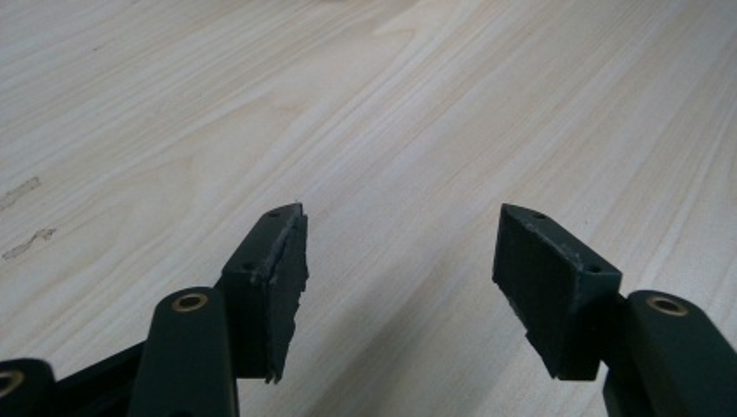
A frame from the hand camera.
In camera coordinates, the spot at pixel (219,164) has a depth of 16.4 cm.
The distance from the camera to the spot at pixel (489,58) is 19.7 cm.
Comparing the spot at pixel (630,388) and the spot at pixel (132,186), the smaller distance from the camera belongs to the spot at pixel (630,388).
